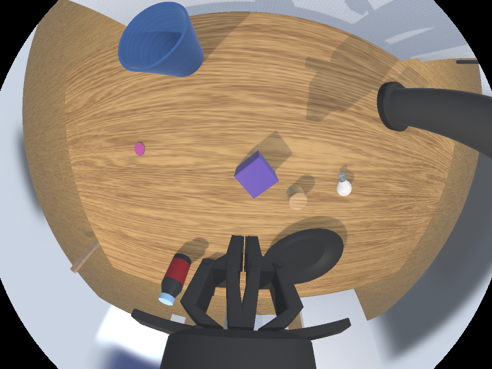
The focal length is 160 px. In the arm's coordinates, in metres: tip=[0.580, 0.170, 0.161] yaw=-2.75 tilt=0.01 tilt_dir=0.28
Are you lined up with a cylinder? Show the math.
Cylinder: pixel (296, 197)
Spot straight below the gripper: (248, 180)
Offset right in the image ~ 0.071 m
Offset up in the image ~ -0.012 m
Image right, in the arm's axes = (cos(yaw), sin(yaw)) = (cos(-2.75), sin(-2.75)) = (-0.924, -0.382)
Image up, in the arm's axes = (-sin(yaw), cos(yaw)) = (0.382, -0.924)
Move = offset right * image right + offset up * image up = 0.071 * (-0.924, -0.382) + (-0.012) * (0.382, -0.924) = (-0.070, -0.016) m
Target = tip + move = (0.580, 0.170) + (-0.070, -0.016) = (0.510, 0.154) m
Length of the move = sqrt((-0.070)**2 + (-0.016)**2) = 0.072 m
Lined up (within 0.02 m)? 0.072 >= 0.02, so no
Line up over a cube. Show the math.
Cube: pixel (255, 174)
Spot straight below the gripper: (248, 180)
Offset right in the image ~ 0.010 m
Offset up in the image ~ 0.024 m
Image right, in the arm's axes = (cos(yaw), sin(yaw)) = (cos(-2.75), sin(-2.75)) = (-0.924, -0.382)
Image up, in the arm's axes = (-sin(yaw), cos(yaw)) = (0.382, -0.924)
Move = offset right * image right + offset up * image up = 0.010 * (-0.924, -0.382) + 0.024 * (0.382, -0.924) = (0.000, -0.026) m
Target = tip + move = (0.580, 0.170) + (0.000, -0.026) = (0.580, 0.144) m
Length of the move = sqrt(0.000**2 + (-0.026)**2) = 0.026 m
Lined up before moving (within 0.02 m)? 0.026 >= 0.02, so no
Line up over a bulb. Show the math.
Bulb: pixel (343, 185)
Spot straight below the gripper: (248, 180)
Offset right in the image ~ 0.151 m
Offset up in the image ~ 0.008 m (measured parallel to the ground, though from here the point appears below the landing spot)
Image right, in the arm's axes = (cos(yaw), sin(yaw)) = (cos(-2.75), sin(-2.75)) = (-0.924, -0.382)
Image up, in the arm's axes = (-sin(yaw), cos(yaw)) = (0.382, -0.924)
Move = offset right * image right + offset up * image up = 0.151 * (-0.924, -0.382) + 0.008 * (0.382, -0.924) = (-0.136, -0.065) m
Target = tip + move = (0.580, 0.170) + (-0.136, -0.065) = (0.444, 0.105) m
Length of the move = sqrt((-0.136)**2 + (-0.065)**2) = 0.151 m
Lined up before moving (within 0.02 m)? 0.151 >= 0.02, so no
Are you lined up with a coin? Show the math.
Coin: pixel (139, 149)
Spot straight below the gripper: (248, 180)
Offset right in the image ~ -0.186 m
Offset up in the image ~ 0.049 m
Image right, in the arm's axes = (cos(yaw), sin(yaw)) = (cos(-2.75), sin(-2.75)) = (-0.924, -0.382)
Image up, in the arm's axes = (-sin(yaw), cos(yaw)) = (0.382, -0.924)
Move = offset right * image right + offset up * image up = -0.186 * (-0.924, -0.382) + 0.049 * (0.382, -0.924) = (0.191, 0.026) m
Target = tip + move = (0.580, 0.170) + (0.191, 0.026) = (0.771, 0.196) m
Length of the move = sqrt(0.191**2 + 0.026**2) = 0.193 m
Lined up (within 0.02 m)? 0.193 >= 0.02, so no
